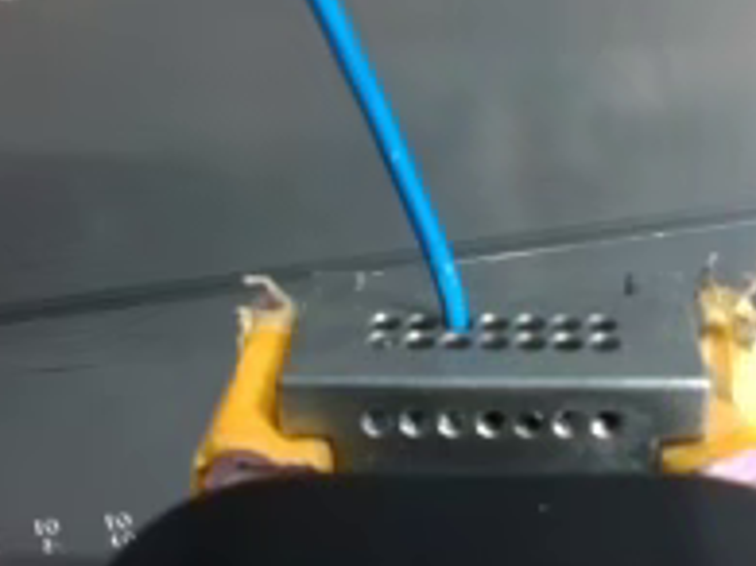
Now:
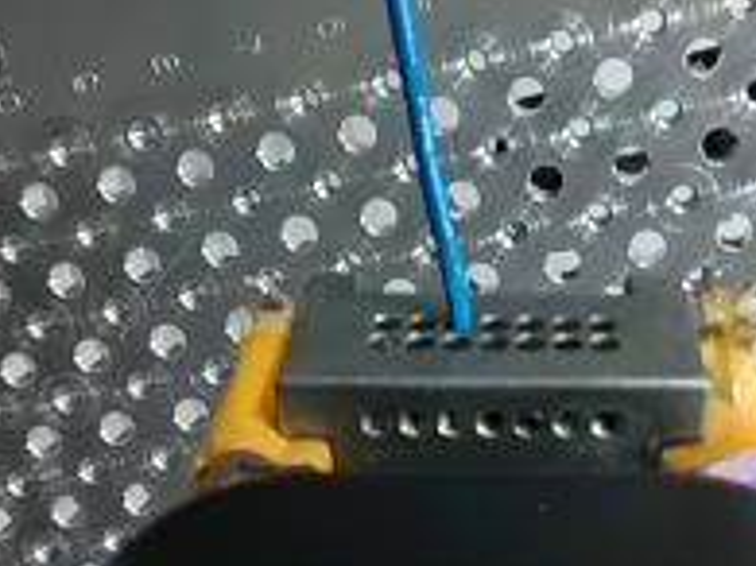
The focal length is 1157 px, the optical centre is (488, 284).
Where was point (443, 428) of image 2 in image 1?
moved
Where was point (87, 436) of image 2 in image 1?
out of view
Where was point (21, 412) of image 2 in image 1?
out of view
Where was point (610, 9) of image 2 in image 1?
out of view
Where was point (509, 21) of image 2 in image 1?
out of view
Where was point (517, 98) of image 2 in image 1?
out of view
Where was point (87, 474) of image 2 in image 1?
out of view
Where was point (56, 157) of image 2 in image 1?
out of view
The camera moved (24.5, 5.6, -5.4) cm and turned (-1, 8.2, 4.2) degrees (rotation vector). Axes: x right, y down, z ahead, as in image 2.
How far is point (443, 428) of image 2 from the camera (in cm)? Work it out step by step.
Match in image 1: it moved, so can't triangulate
Depth by eye ≈ 11.9 cm
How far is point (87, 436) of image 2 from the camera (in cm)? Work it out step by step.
Match in image 1: out of view, so can't triangulate
Depth by eye ≈ 29.9 cm
